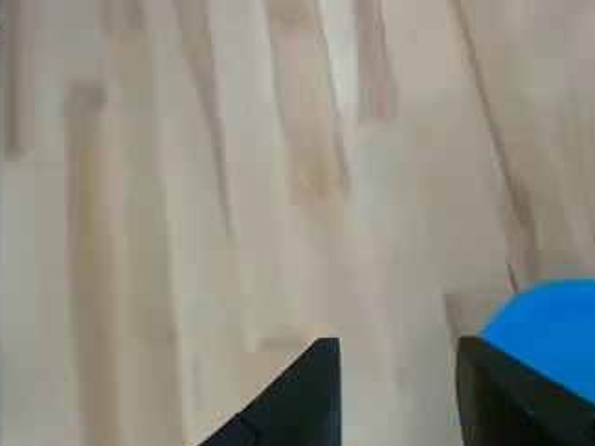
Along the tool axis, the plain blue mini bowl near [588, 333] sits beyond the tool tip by 0.222 metres.
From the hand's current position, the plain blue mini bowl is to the right.
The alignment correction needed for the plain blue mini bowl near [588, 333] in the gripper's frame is 0.127 metres to the right and 0.103 metres down.
